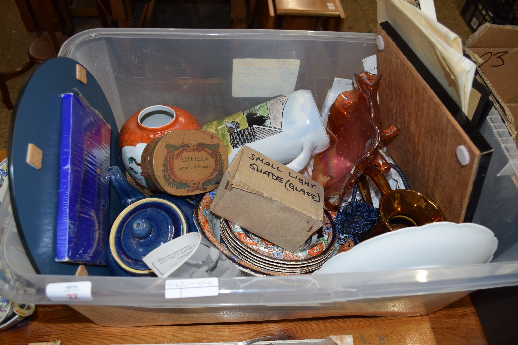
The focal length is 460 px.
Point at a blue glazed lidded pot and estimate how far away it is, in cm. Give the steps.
Pixel: (143, 225)
Endpoints: (119, 274), (160, 194)
Size in the image = sqrt((160 - 119)^2 + (274 - 194)^2) = 90 px
Real size ≈ 11.6 cm
Distance from the camera = focal length * real size / size in the image = 460 * 11.6 / 90 = 59.3 cm
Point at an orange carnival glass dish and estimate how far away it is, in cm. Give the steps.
Pixel: (351, 139)
Endpoints: (331, 205), (372, 74)
Size in the image = sqrt((372 - 331)^2 + (205 - 74)^2) = 137 px
Real size ≈ 19.5 cm
Distance from the camera = focal length * real size / size in the image = 460 * 19.5 / 137 = 65.5 cm
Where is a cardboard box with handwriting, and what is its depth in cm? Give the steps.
Pixel: (270, 199)
Endpoints: (223, 176), (319, 226)
Size in the image = sqrt((319 - 223)^2 + (226 - 176)^2) = 108 px
Real size ≈ 13.5 cm
Distance from the camera = focal length * real size / size in the image = 460 * 13.5 / 108 = 57.5 cm
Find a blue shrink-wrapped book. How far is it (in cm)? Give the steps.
Pixel: (82, 185)
Endpoints: (79, 95), (82, 262)
Size in the image = sqrt((82 - 79)^2 + (262 - 95)^2) = 167 px
Real size ≈ 20.8 cm
Distance from the camera = focal length * real size / size in the image = 460 * 20.8 / 167 = 57.3 cm
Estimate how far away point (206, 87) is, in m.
0.77
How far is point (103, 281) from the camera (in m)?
0.48
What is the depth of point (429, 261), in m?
0.52
